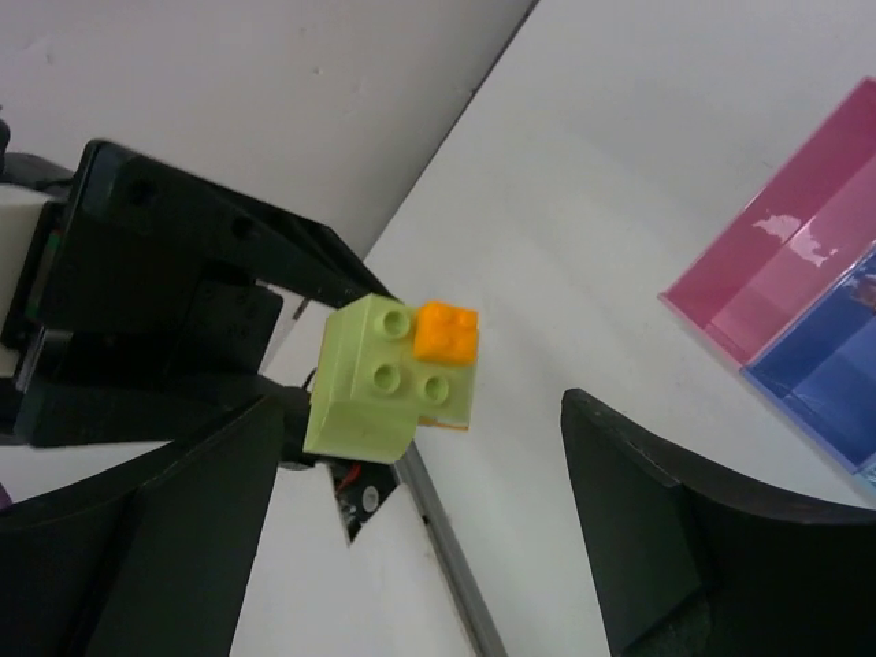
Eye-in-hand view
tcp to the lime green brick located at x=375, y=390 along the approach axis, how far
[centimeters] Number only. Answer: 0.5
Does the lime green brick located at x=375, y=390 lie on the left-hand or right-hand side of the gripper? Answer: left
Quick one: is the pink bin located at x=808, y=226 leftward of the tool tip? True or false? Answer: False.
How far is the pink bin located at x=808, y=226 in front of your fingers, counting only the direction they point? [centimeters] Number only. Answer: 20.8
